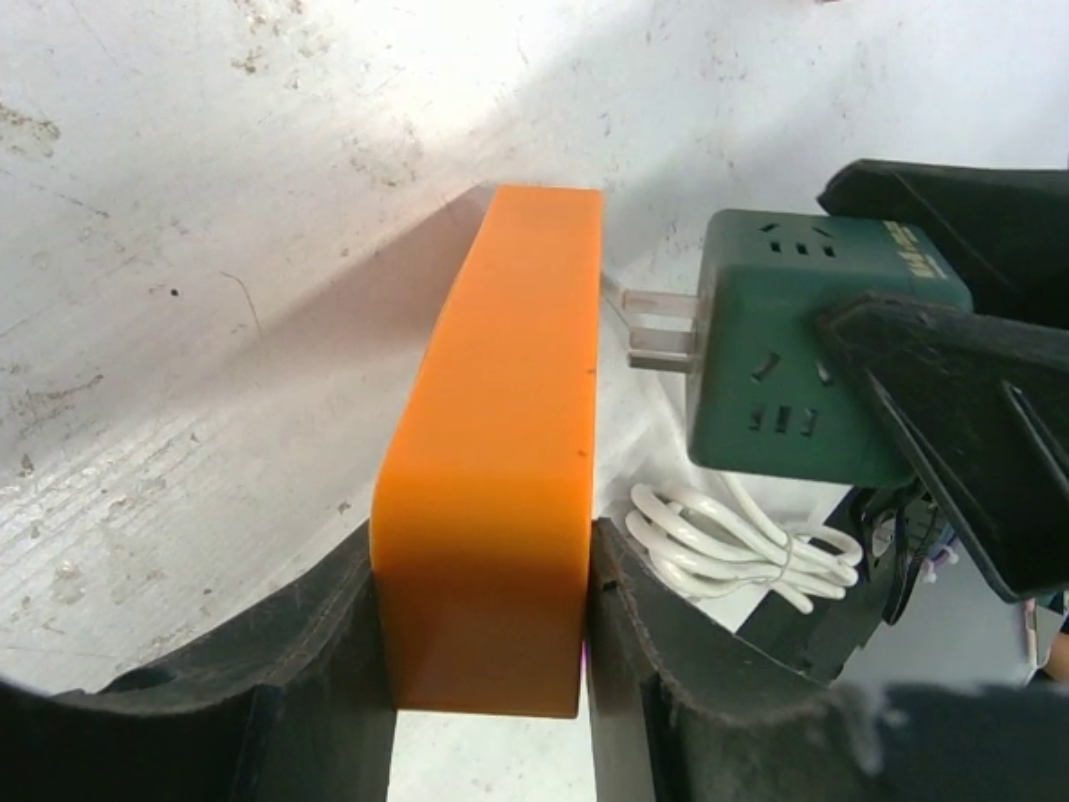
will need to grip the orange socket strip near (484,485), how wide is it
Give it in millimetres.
approx. 30 mm
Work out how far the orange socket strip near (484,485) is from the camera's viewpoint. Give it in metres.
approx. 0.110 m
